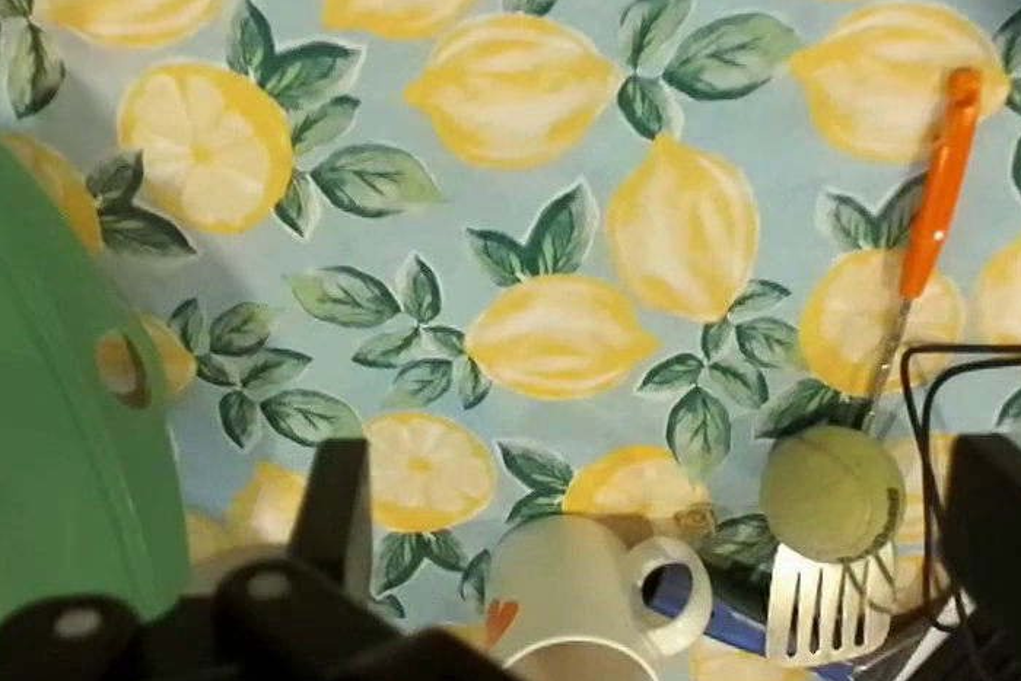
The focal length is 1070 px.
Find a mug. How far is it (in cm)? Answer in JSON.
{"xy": [566, 592], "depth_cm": 50.5}
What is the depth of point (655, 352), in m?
0.520
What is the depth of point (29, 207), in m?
0.449
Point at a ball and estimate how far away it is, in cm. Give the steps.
Position in the image: (833, 492)
Endpoints: (817, 560), (847, 427)
Span in the image = √((847 - 817)² + (560 - 427)²) = 136 px
True span ≈ 6.3 cm
Depth = focal length × true span / span in the image = 1070 × 6.3 / 136 = 49.6 cm
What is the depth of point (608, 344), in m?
0.519
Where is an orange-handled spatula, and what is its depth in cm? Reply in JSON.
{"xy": [938, 183], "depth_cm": 46.9}
